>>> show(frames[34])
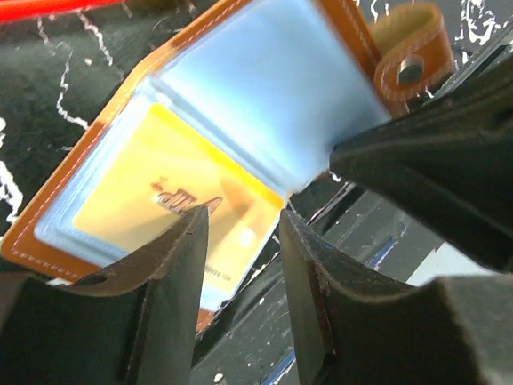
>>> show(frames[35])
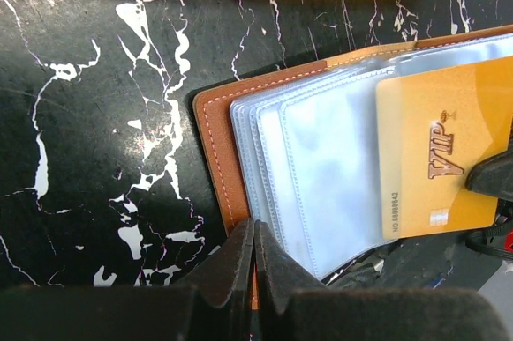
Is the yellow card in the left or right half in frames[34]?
Left.

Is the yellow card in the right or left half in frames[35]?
Right.

